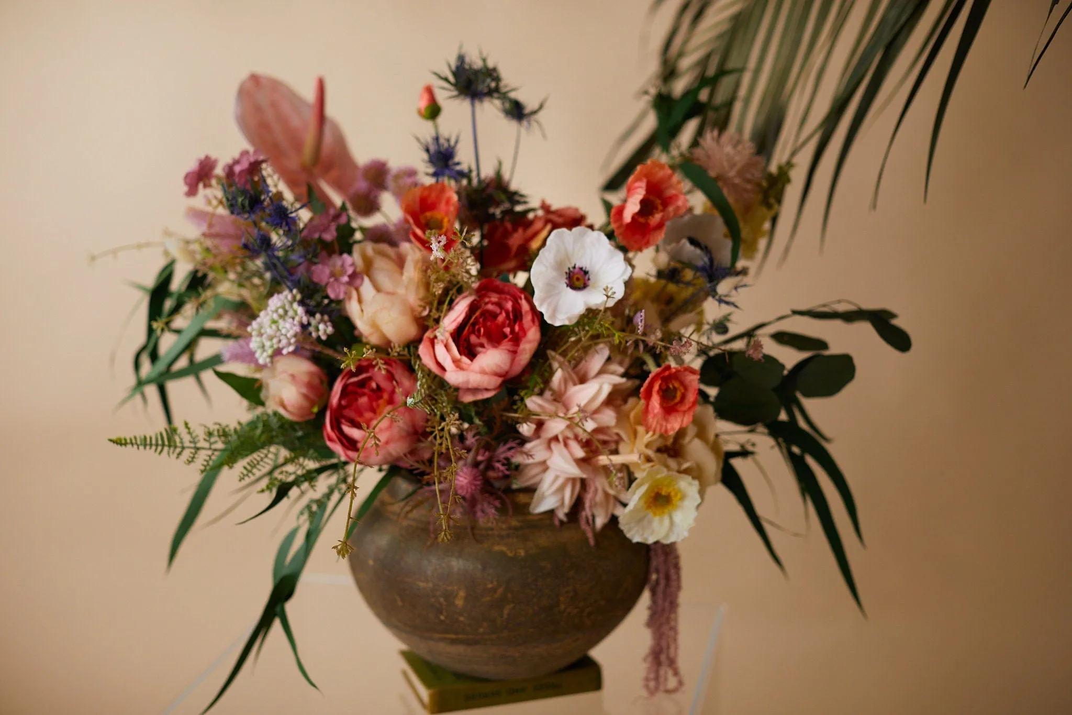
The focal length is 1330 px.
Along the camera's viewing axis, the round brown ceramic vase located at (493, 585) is 103.5 centimetres out.
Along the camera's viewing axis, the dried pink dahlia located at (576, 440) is 101.4 centimetres out.
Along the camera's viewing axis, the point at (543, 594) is 104.2 centimetres out.
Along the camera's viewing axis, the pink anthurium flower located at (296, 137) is 115.6 centimetres out.
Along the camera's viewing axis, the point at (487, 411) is 104.3 centimetres out.
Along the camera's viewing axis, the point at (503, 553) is 103.7 centimetres out.
